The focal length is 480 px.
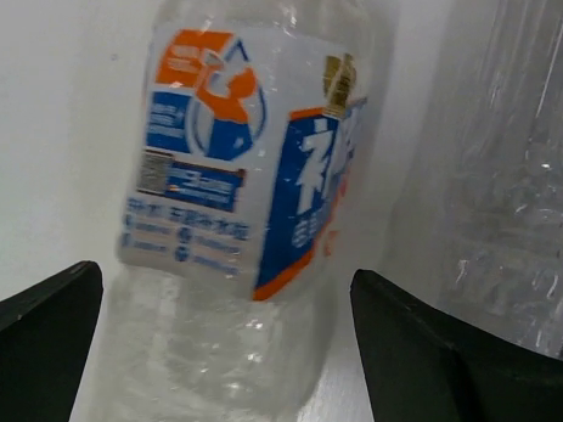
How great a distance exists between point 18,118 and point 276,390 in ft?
0.55

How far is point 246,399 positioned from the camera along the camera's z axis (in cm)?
18.9

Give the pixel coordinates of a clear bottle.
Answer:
(547, 173)

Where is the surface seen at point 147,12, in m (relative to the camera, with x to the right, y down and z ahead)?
(-0.056, -0.083, 0.199)

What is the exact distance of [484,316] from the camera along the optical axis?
168mm

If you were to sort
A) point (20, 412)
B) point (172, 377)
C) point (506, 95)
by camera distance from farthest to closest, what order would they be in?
point (172, 377)
point (506, 95)
point (20, 412)

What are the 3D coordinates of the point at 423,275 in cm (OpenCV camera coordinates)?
(5.0, 2.3, 17.3)

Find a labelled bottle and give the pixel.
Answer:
(243, 161)

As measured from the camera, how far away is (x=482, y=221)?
6.64 inches

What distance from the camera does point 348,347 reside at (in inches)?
7.06

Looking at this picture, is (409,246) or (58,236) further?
(58,236)

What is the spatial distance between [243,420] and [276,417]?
0.046 ft

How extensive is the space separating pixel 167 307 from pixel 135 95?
0.09m

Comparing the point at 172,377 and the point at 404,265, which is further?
the point at 172,377

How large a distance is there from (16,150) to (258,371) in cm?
15.0

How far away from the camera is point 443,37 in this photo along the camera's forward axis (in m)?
0.17

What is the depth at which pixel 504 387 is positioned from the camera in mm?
65

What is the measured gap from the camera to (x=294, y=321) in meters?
0.18

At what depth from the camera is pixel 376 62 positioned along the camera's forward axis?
177 mm
